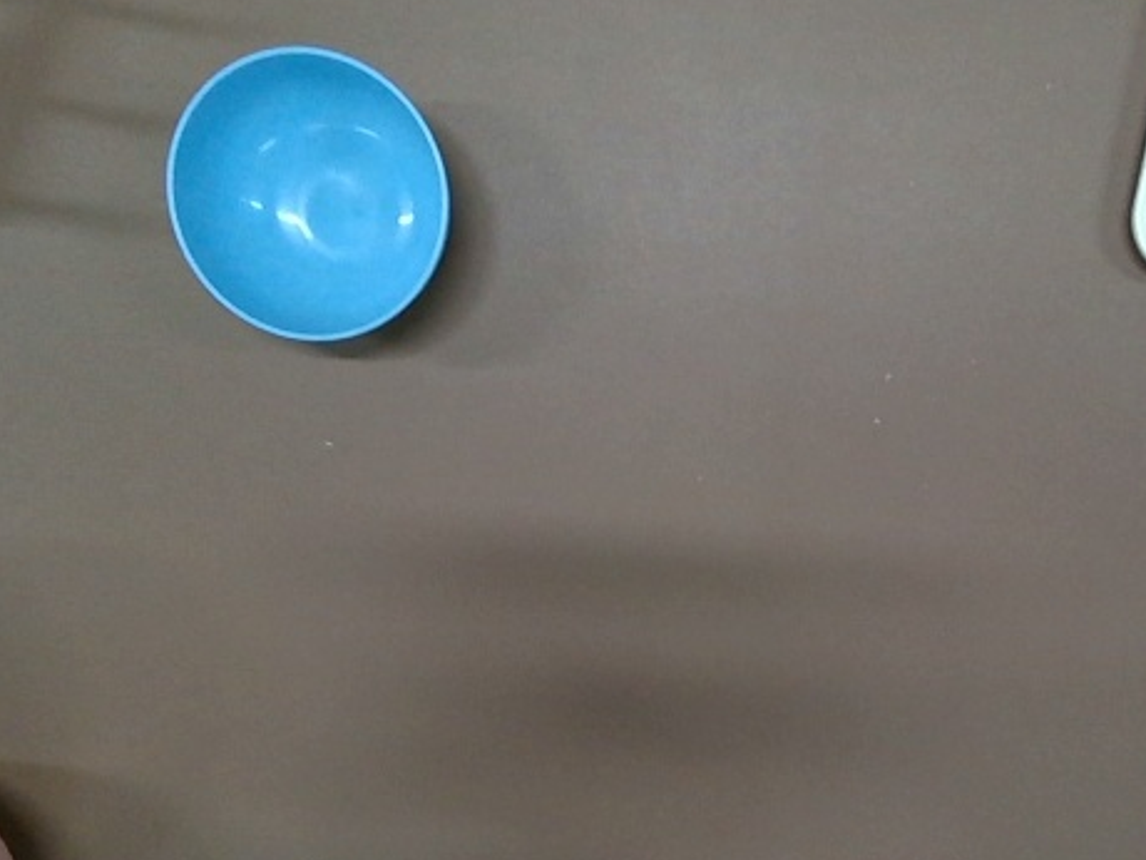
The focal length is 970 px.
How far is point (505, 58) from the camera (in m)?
0.49
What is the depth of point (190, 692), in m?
0.56
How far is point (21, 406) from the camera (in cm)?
52.7
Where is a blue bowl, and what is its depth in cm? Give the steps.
Position in the image: (307, 180)
Endpoints: (308, 48), (308, 339)
Size in the image = 339 - 48 = 291 px
True size ≈ 13.6 cm
Depth = focal length × true size / size in the image = 970 × 13.6 / 291 = 45.3 cm
